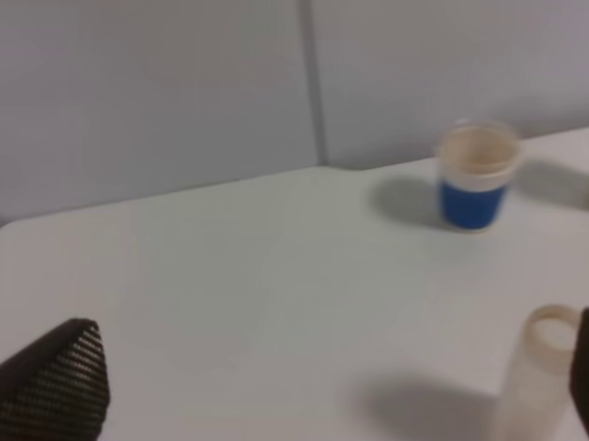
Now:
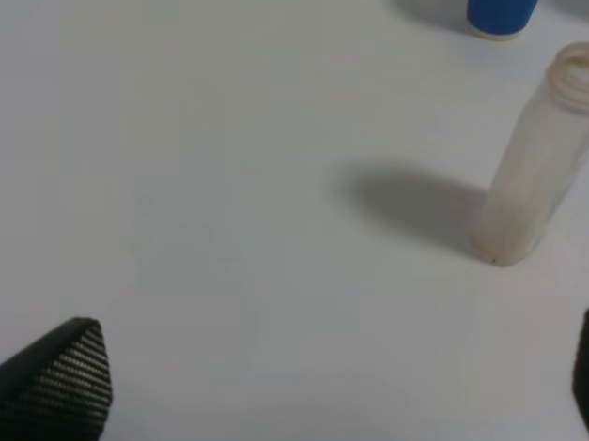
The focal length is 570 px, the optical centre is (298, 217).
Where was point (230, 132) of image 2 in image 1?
[210, 378]
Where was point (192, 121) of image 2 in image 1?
[171, 370]
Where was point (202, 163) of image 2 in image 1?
[186, 420]
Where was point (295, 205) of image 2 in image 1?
out of view
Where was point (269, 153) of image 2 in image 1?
[250, 397]
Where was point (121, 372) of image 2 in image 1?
out of view
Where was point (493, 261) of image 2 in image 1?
out of view
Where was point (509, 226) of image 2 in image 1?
out of view
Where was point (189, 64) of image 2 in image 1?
[162, 302]
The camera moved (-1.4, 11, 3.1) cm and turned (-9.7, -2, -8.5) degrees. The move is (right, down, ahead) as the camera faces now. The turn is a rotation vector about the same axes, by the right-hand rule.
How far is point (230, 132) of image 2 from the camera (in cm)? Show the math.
In image 1: (210, 378)
Lens distortion: small
Corrected for the turn = (210, 378) rotated by (9.7, 2, 8.5) degrees = (218, 265)
Disparity in y = 265 - 132 = 133 px
Pixels from centre = 265 - 217 = 48 px
Depth = (focal length * move down - pixels from centre * move ahead) / disparity = (570 * 11 - 48 * 3.1) / 133 = (6270 - 148.8) / 133 = 6121.2 / 133 = 46.0 cm
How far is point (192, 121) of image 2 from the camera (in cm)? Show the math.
In image 1: (171, 370)
Lens distortion: small
Corrected for the turn = (171, 370) rotated by (9.7, 2, 8.5) degrees = (181, 252)
Disparity in y = 252 - 121 = 131 px
Pixels from centre = 252 - 217 = 35 px
Depth = (focal length * move down - pixels from centre * move ahead) / disparity = (570 * 11 - 35 * 3.1) / 131 = (6270 - 108.5) / 131 = 6161.5 / 131 = 47.0 cm
